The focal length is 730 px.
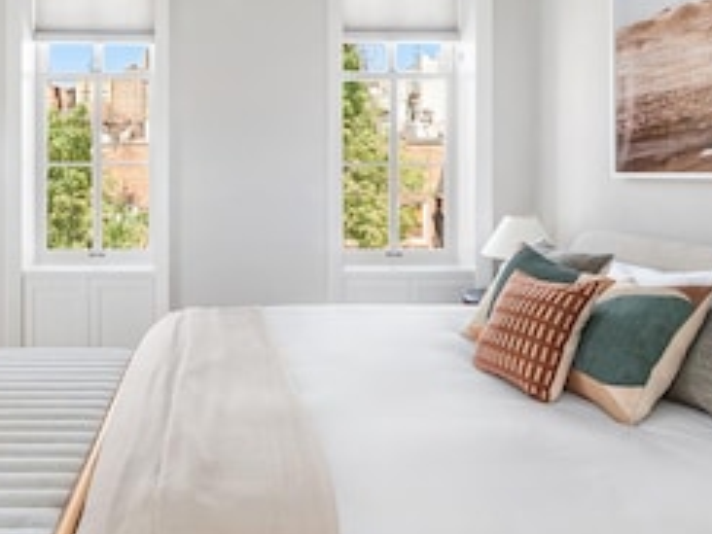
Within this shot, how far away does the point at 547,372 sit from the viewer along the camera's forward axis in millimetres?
2113

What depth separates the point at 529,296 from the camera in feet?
7.78

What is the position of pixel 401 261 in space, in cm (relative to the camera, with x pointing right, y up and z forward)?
(21, 6, 449)

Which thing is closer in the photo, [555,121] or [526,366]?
[526,366]

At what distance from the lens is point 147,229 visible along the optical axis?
4.19m

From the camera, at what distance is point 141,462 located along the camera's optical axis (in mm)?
1596

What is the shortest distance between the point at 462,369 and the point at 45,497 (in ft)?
4.02

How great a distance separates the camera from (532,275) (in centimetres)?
264

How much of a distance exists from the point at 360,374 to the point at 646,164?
5.60 ft

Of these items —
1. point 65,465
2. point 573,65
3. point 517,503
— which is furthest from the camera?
point 573,65

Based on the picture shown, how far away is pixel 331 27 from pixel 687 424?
110 inches

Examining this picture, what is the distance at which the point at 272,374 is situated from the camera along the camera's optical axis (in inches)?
84.9

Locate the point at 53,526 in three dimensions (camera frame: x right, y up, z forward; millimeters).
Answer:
(-706, -593, 1653)

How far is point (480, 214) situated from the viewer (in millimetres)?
4344

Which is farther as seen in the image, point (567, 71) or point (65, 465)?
point (567, 71)

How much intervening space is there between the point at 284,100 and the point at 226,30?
1.68ft

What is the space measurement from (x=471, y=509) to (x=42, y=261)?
334cm

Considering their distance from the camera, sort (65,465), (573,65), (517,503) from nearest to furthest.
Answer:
(517,503) < (65,465) < (573,65)

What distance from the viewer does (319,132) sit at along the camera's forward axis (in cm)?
408

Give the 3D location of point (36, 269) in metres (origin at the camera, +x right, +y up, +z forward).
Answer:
(-1.83, -0.02, 3.90)

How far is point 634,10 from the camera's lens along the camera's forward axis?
10.6ft

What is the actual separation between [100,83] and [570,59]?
2537 millimetres

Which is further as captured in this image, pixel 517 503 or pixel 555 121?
pixel 555 121
